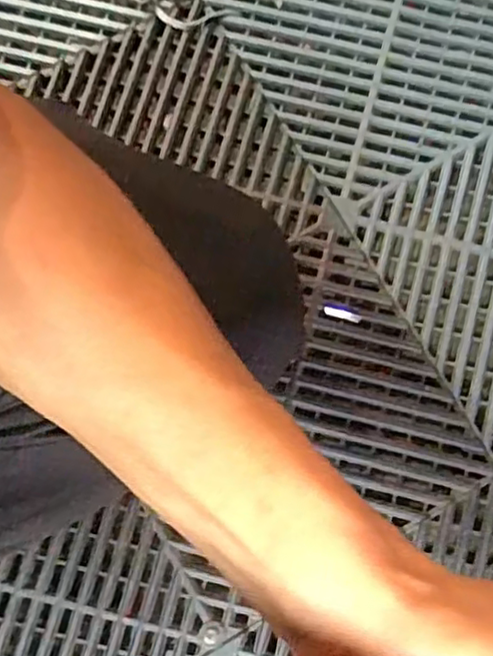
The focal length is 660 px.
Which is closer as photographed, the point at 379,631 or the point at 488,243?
the point at 379,631

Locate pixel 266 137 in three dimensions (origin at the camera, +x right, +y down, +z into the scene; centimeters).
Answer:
(1.7, -13.2, 47.4)

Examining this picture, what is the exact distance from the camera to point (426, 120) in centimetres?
45.7

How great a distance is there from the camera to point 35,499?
360 millimetres

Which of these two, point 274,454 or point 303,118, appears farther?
point 303,118

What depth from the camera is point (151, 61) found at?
0.503m

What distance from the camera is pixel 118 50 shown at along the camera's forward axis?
1.666 ft

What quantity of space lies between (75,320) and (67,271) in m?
0.017

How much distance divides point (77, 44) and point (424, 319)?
0.312 meters

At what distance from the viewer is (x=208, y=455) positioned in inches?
8.44

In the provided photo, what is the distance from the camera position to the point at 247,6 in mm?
497

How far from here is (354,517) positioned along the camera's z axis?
7.81 inches

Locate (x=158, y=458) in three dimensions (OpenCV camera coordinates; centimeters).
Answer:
(-2.8, 4.4, 22.3)

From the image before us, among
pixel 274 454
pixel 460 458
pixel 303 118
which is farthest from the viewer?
pixel 303 118

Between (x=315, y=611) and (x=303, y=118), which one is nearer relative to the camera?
(x=315, y=611)

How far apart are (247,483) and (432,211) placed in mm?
297

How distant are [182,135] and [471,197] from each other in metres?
0.208

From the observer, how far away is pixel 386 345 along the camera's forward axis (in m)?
0.419

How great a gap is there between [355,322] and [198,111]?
0.635 ft

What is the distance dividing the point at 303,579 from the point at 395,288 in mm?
270

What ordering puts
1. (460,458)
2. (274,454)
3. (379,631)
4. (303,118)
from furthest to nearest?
(303,118)
(460,458)
(274,454)
(379,631)

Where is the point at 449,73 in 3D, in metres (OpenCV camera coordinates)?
(0.145, -0.180, 0.465)

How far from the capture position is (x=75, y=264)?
9.39 inches
